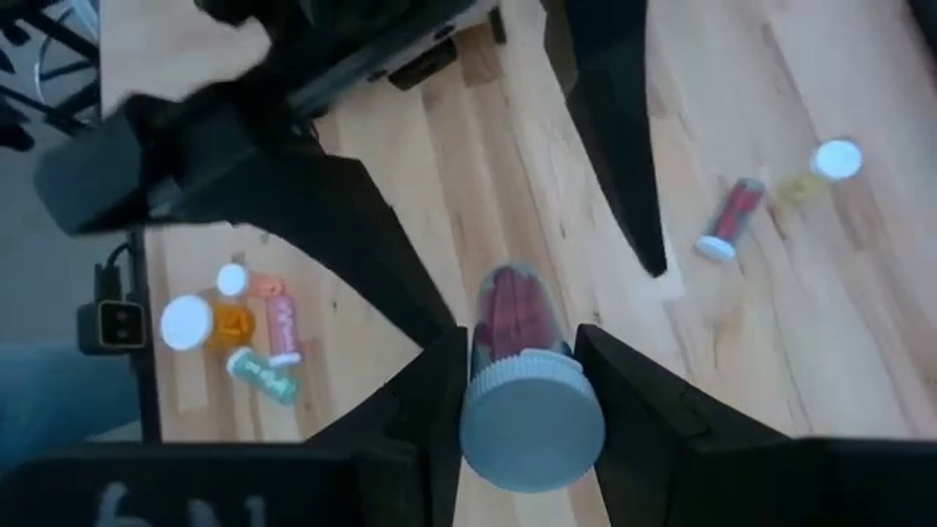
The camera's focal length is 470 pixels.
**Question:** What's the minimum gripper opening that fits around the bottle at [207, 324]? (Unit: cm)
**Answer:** 3.9cm

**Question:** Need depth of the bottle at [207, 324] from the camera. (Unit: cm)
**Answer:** 38.1cm

